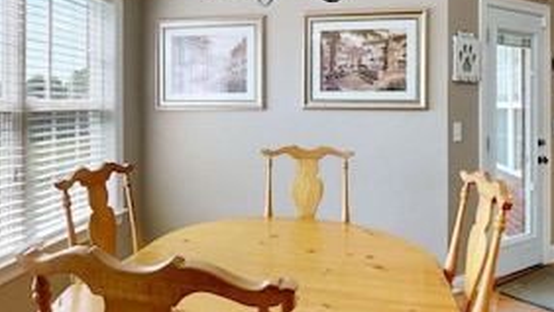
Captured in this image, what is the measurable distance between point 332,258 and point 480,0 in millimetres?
2480

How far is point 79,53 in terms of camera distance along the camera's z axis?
2.92 m

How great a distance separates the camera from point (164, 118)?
3652 mm

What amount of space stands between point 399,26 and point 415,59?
0.79ft

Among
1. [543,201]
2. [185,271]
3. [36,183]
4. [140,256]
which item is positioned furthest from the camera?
[543,201]

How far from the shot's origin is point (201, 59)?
11.6 ft

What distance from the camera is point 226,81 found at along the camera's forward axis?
11.6 feet

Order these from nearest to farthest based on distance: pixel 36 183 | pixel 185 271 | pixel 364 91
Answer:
1. pixel 185 271
2. pixel 36 183
3. pixel 364 91

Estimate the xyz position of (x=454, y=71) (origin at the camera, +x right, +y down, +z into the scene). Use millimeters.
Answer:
(1148, -566, 3327)

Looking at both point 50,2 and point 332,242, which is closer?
point 332,242

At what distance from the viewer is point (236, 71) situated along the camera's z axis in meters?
3.51

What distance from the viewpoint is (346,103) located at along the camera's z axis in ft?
11.2

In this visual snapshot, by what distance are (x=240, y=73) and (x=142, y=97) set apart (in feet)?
2.51

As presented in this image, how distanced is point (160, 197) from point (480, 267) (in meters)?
2.56

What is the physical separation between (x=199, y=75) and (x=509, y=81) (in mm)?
2338

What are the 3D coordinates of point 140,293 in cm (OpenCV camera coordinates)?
(-21, 20, 77)

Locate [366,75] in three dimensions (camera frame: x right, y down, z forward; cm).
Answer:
(59, -55, 337)

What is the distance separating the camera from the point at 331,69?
3399mm

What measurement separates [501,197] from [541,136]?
2968 mm

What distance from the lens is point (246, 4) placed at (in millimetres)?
3455

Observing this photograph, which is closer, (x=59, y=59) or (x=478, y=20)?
(x=59, y=59)

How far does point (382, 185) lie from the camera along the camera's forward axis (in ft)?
11.3
